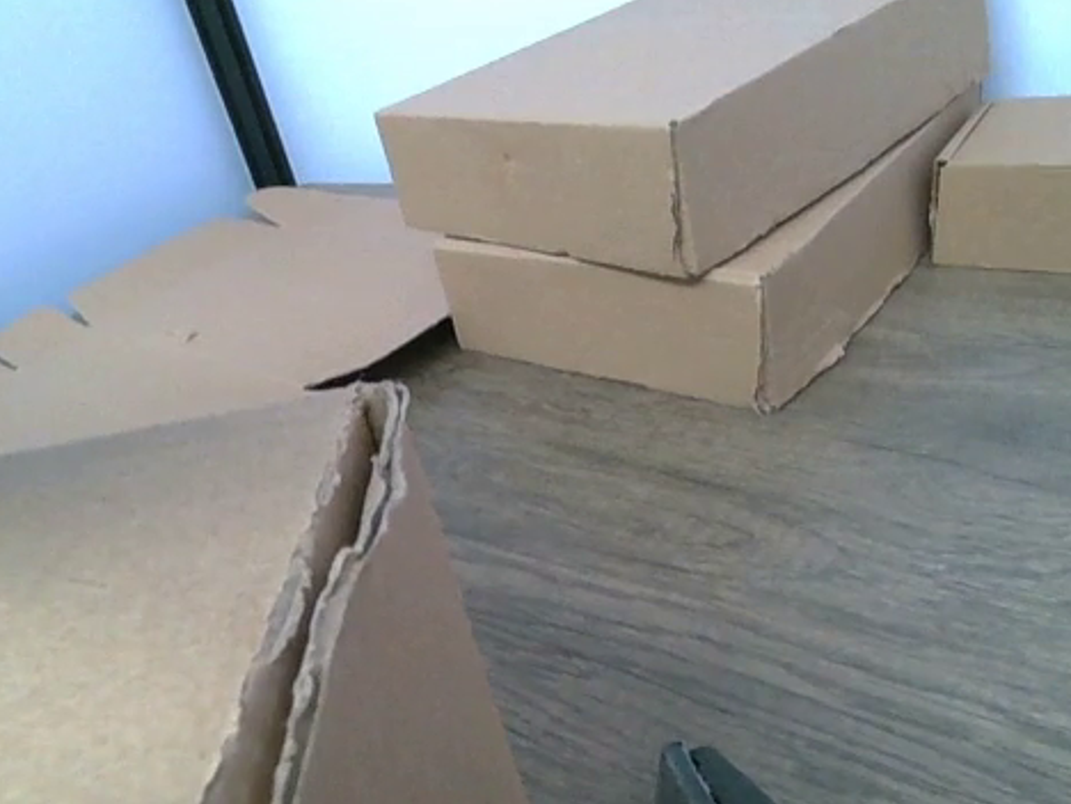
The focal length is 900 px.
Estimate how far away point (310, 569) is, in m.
0.068
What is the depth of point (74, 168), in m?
0.729
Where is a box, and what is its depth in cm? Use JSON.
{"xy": [644, 140], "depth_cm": 33.1}
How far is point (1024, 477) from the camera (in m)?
0.315
